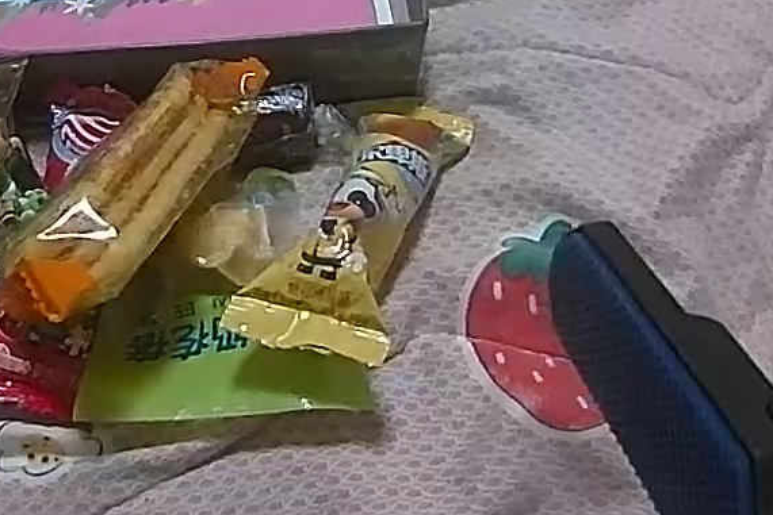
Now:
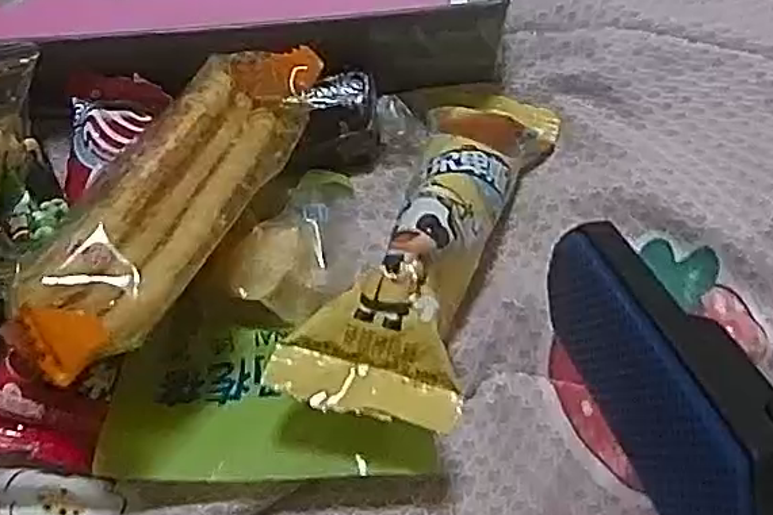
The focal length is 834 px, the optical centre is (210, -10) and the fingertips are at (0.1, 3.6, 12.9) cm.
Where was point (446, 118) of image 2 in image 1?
[374, 122]
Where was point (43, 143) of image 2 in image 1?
[26, 144]
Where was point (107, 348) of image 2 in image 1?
[91, 295]
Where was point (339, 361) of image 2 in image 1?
[284, 308]
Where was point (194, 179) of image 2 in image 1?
[162, 160]
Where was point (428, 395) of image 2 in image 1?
[361, 336]
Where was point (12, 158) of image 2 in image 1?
[1, 153]
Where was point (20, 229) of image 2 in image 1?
[8, 212]
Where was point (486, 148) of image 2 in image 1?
[409, 143]
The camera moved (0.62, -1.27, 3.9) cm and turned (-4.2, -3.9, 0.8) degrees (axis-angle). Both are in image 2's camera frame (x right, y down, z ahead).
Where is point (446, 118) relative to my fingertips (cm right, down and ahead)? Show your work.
Same point in image 1: (374, 122)
Lens distortion: small
With the camera's turn undone = (374, 122) rotated by (4.2, 3.9, -0.8) degrees = (434, 59)
Disparity in y = 59 − 118 = -59 px
Pixels from centre = 59 − (-10) = 69 px
Depth = (focal length × move down − pixels from centre × move ahead) / disparity = (834 × (-1.27) − 69 × 3.9) / (-59) = (-1059.18 − 269.1) / (-59) = -1328.28 / (-59) = 22.5 cm
Right of the camera ≈ 6.6 cm
Down from the camera ≈ 3.6 cm
Offset = (right, down, depth) − fingertips = (6.6, 3.6, 22.5) − (0.1, 3.6, 12.9) = (6.5, 0.0, 9.6) cm
Between the fingers? no
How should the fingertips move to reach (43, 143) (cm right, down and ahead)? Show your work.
Same point in image 1: (26, 144)
Lens distortion: small
With the camera's turn undone = (26, 144) rotated by (4.2, 3.9, -0.8) degrees = (88, 82)
Disparity in y = 82 − 143 = -61 px
Pixels from centre = 82 − (-10) = 92 px
Depth = (focal length × move down − pixels from centre × move ahead) / disparity = (834 × (-1.27) − 92 × 3.9) / (-61) = (-1059.18 − 358.8) / (-61) = -1417.98 / (-61) = 23.2 cm
Right of the camera ≈ -4.8 cm
Down from the camera ≈ 4.4 cm
Offset = (right, down, depth) − fingertips = (-4.8, 4.4, 23.2) − (0.1, 3.6, 12.9) = (-4.9, 0.8, 10.3) cm
Between the fingers? no
